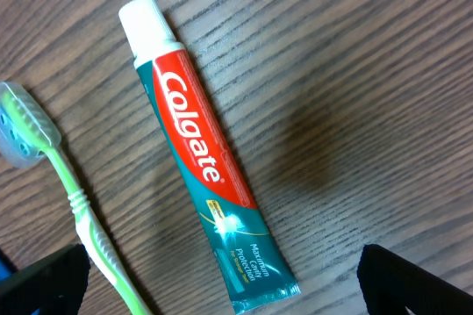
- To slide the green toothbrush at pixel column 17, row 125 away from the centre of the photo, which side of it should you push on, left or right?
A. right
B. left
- A
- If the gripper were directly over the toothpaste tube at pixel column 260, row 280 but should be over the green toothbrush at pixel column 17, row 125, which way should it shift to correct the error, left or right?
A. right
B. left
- B
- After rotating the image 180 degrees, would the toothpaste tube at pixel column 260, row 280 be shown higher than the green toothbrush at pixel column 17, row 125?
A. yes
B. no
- A
